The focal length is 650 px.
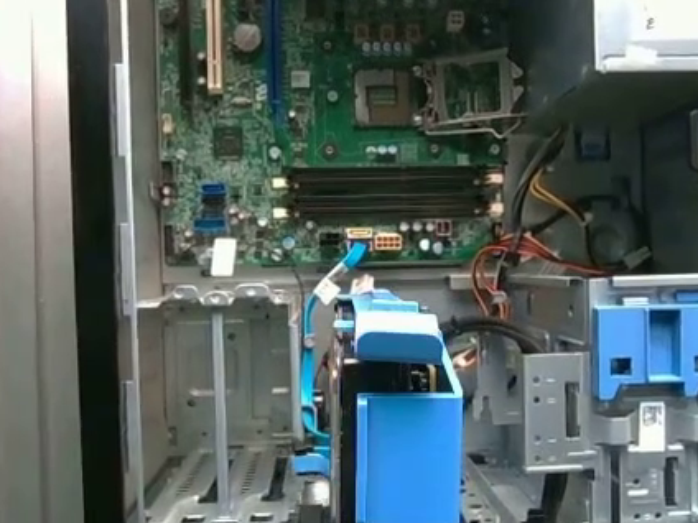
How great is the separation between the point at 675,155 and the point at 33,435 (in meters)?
0.497

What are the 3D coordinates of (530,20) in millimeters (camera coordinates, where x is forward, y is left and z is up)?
(425, -118, 156)

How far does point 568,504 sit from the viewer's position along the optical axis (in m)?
0.342

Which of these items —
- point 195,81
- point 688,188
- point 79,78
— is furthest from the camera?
point 195,81

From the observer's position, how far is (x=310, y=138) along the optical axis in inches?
18.35

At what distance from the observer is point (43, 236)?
18.80 inches

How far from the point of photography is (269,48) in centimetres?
46.2

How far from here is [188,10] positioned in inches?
17.92

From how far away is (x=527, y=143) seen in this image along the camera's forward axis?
1.583 feet

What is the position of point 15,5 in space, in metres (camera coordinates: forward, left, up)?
(0.478, 0.244, 0.188)

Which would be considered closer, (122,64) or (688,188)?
(122,64)

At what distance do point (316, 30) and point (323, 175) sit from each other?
0.341 feet

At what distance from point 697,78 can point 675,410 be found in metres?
0.174

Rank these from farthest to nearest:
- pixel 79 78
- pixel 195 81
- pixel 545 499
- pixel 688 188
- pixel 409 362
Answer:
1. pixel 195 81
2. pixel 688 188
3. pixel 545 499
4. pixel 79 78
5. pixel 409 362

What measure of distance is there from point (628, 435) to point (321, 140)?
27.6 cm

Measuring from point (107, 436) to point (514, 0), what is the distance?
37.9 cm

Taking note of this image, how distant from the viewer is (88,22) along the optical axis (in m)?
0.305

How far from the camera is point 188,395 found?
47.5 centimetres

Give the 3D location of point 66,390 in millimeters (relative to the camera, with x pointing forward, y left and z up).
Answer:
(477, 209, -96)

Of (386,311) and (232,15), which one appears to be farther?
(232,15)

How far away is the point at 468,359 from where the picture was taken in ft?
1.421

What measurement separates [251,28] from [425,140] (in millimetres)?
145

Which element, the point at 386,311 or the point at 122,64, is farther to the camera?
the point at 122,64
